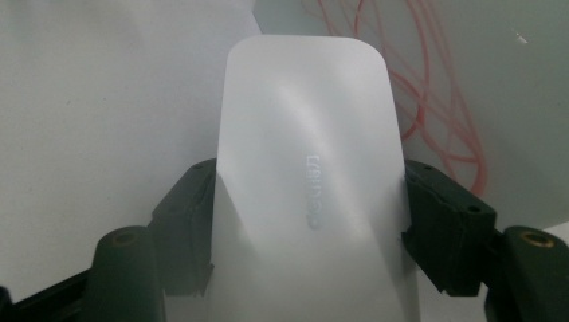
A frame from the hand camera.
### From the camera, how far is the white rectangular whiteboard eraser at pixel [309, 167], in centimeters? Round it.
Depth: 8cm.

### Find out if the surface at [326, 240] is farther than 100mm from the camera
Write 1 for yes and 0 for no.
0

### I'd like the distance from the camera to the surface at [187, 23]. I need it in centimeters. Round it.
About 21cm from the camera.

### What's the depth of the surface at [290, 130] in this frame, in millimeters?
It's roughly 87mm from the lens.

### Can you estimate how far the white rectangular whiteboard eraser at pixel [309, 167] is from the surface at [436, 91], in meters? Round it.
That's roughly 0.07m.

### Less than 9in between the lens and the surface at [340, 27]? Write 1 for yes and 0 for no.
1

